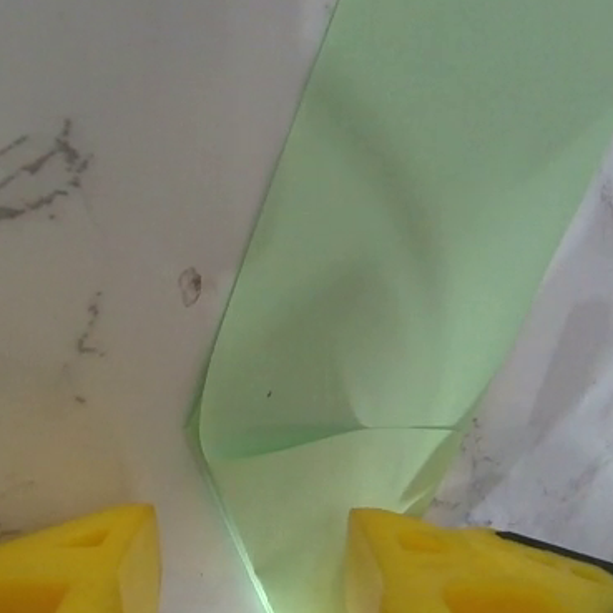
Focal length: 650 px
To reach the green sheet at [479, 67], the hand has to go right.
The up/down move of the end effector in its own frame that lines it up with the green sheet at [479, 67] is 5.8 cm up.
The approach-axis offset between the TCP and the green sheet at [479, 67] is 5.5 cm.
